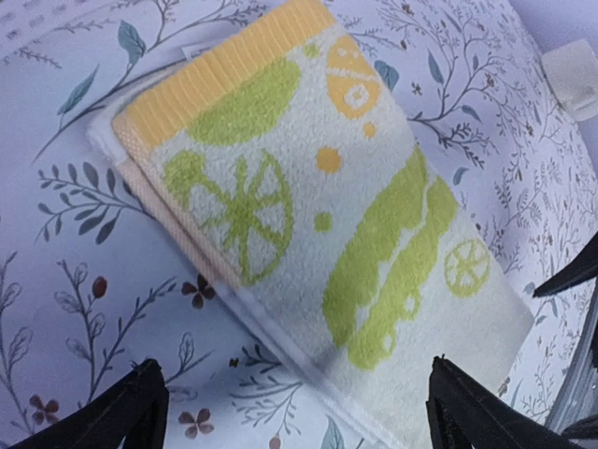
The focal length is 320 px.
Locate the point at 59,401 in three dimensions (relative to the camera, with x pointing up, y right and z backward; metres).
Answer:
(-0.069, -0.090, -0.084)

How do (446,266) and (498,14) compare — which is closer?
(446,266)

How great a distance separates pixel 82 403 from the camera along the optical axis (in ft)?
0.289

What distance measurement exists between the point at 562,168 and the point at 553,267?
0.467 ft

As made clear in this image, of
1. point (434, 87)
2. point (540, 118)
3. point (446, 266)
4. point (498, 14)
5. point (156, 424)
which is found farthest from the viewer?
point (498, 14)

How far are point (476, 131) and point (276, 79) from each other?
0.172m

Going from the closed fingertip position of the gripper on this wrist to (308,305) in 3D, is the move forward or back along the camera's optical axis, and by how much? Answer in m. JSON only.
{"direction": "forward", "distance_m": 0.021}

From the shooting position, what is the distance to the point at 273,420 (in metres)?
0.117

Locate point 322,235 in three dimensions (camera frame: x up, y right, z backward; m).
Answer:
(-0.006, 0.010, -0.122)

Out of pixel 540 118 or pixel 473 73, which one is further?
pixel 540 118

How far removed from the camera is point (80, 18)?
4.27 inches

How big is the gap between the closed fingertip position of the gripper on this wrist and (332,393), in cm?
2.8

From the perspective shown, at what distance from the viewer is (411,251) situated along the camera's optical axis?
0.142 m

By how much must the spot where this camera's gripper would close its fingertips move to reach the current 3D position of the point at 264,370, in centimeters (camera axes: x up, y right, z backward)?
(-1.0, -1.3, -2.6)

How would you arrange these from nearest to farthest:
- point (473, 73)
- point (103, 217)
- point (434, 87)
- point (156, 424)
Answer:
point (156, 424)
point (103, 217)
point (434, 87)
point (473, 73)

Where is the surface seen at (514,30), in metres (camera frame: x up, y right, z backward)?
(0.271, 0.313, -0.327)

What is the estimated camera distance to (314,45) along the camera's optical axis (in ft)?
0.396

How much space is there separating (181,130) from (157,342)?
0.079 m

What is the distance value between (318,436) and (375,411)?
0.030 metres

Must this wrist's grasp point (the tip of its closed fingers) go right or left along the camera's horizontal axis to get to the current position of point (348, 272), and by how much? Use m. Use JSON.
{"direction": "right", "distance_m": 0.021}

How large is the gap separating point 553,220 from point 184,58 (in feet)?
1.144

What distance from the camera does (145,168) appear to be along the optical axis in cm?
10.0

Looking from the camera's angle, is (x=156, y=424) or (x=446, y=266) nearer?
(x=156, y=424)

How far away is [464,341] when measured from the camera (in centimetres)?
14.8

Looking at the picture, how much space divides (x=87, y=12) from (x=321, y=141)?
13.4 cm

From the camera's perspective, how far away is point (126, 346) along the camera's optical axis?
0.100 meters

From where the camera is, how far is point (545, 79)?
1.109 ft
